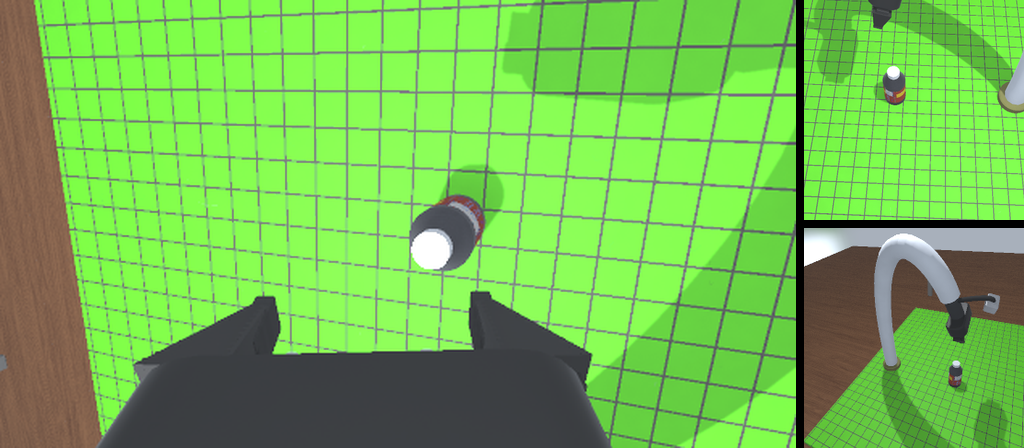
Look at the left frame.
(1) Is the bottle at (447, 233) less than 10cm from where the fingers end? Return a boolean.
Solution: False
